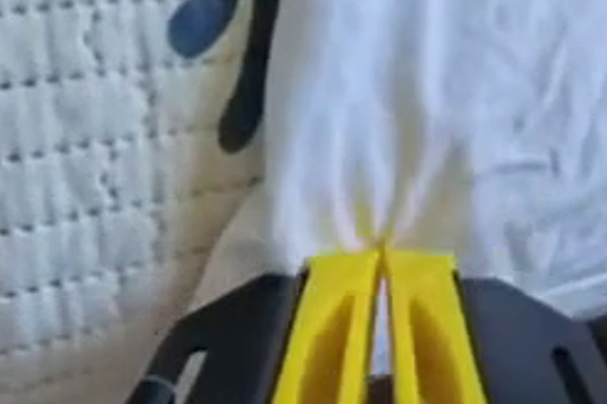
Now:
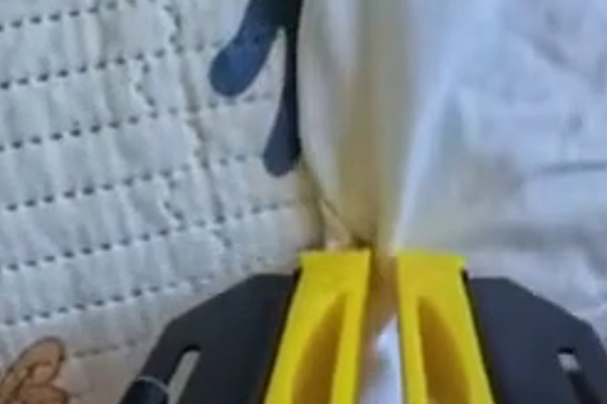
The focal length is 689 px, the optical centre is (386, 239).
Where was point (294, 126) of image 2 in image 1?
[258, 98]
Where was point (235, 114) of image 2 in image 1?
[191, 78]
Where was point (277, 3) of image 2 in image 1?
out of view
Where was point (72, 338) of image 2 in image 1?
out of view
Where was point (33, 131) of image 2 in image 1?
out of view
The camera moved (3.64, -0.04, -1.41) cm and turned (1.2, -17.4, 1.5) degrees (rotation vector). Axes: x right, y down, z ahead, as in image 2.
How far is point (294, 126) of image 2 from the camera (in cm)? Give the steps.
Match in image 1: (258, 98)
Lens distortion: small
With the camera's turn undone = (258, 98) rotated by (-1.2, 17.4, -1.5) degrees = (466, 115)
Shift in x = 466 − 294 = 172 px
Pixels from centre = 466 − 386 = 80 px
Depth = (focal length × move right − pixels from centre × move ahead) ÷ shift = (689 × 3.64 − 80 × (-1.41)) ÷ 172 = (2507.96 − (-112.8)) ÷ 172 = 2620.76 ÷ 172 = 15.2 cm
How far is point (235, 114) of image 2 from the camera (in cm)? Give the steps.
Match in image 1: (191, 78)
Lens distortion: too large to triangulate
Depth by eye ≈ 15.6 cm
